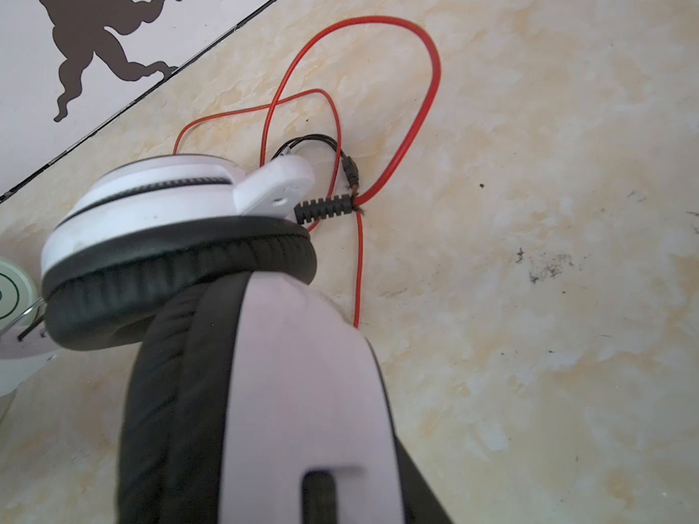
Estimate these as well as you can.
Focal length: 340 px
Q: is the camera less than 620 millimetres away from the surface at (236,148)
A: yes
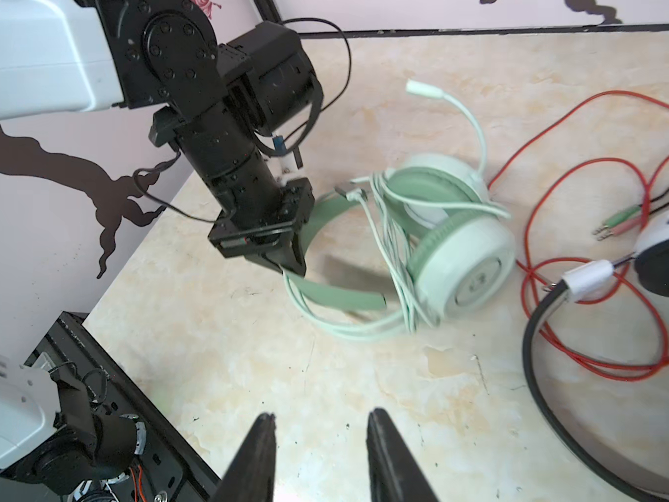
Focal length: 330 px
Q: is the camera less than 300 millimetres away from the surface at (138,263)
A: no
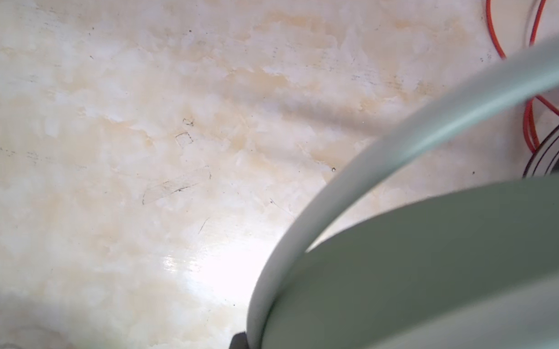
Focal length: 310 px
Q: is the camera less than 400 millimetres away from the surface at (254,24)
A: yes
